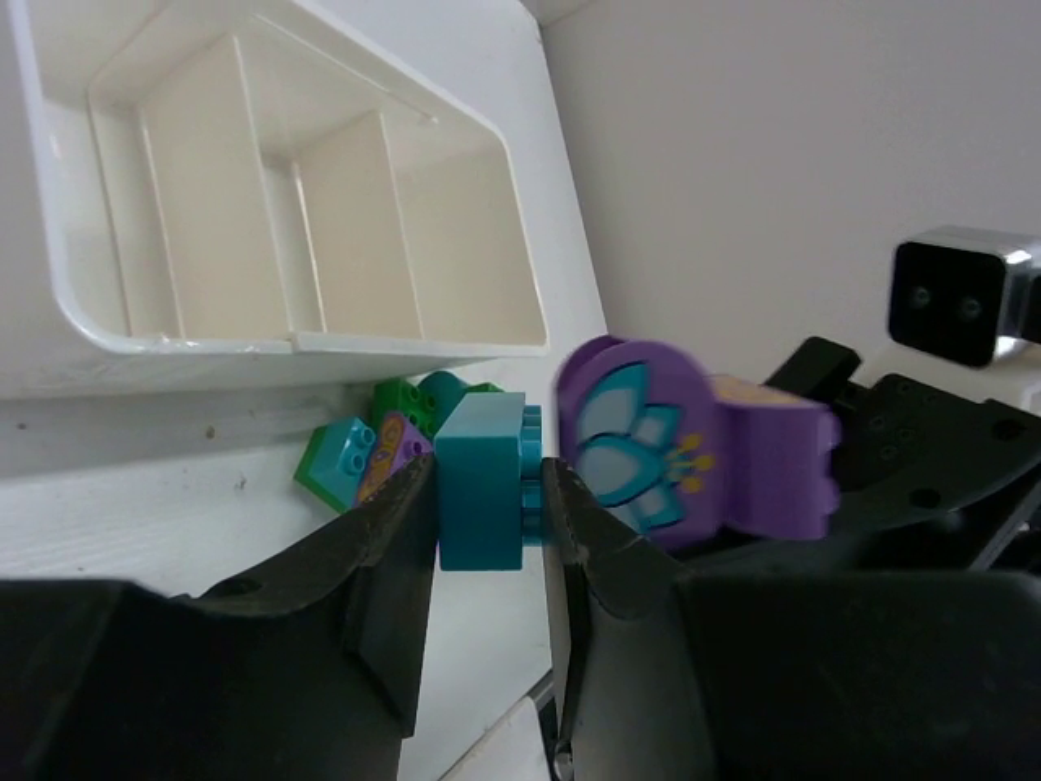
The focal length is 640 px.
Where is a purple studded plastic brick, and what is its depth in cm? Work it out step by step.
Position in the image: (638, 410)
Edges: (560, 447), (720, 439)
Apparent size = sqrt((720 - 560)^2 + (447 - 439)^2) = 160 px
Actual size: about 4.0 cm
Depth = focal length * actual size / apparent size = 640 * 4.0 / 160 = 16.0 cm
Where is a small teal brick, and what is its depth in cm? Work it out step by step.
Position in the image: (331, 471)
Edges: (320, 499), (348, 419)
Apparent size = sqrt((348 - 320)^2 + (499 - 419)^2) = 85 px
Actual size: about 4.2 cm
Depth = focal length * actual size / apparent size = 640 * 4.2 / 85 = 31.6 cm
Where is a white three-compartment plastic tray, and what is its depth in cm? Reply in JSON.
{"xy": [244, 202], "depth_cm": 24.4}
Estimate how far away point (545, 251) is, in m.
0.66
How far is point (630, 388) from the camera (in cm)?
16.1
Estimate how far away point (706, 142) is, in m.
0.76
